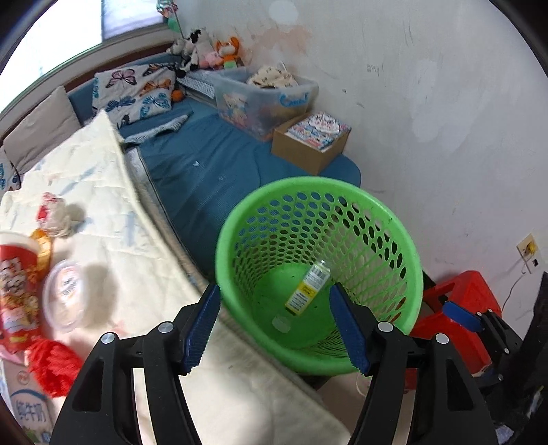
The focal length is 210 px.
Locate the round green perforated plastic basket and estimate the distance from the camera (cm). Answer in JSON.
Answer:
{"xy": [404, 246], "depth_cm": 26.5}

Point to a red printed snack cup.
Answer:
[15, 284]

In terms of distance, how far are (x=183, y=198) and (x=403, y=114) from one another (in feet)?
2.648

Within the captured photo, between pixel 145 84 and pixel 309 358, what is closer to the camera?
pixel 309 358

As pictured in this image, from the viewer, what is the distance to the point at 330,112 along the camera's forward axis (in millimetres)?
781

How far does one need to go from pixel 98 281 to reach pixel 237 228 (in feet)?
0.573

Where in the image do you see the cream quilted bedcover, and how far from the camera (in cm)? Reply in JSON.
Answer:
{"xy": [113, 192], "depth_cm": 21.7}

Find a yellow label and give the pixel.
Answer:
(307, 287)

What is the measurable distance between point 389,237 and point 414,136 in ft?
1.803

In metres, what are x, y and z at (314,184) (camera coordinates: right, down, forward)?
(0.063, -0.074, 0.310)

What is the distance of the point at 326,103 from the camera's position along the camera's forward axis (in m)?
0.766

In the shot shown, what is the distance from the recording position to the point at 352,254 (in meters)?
0.374

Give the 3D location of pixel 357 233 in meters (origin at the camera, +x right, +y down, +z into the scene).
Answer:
(0.147, 0.000, 0.349)

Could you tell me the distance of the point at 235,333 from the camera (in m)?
0.153

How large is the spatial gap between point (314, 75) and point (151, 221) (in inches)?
35.36

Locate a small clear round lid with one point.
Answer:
[281,322]

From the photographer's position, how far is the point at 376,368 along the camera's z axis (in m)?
0.056

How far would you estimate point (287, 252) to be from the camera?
16.98 inches

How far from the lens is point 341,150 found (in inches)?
32.18

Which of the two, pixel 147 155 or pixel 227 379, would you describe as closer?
pixel 227 379

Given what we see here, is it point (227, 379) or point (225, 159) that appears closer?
point (227, 379)

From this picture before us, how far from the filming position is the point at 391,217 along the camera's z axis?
283 mm

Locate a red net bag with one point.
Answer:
(53,366)
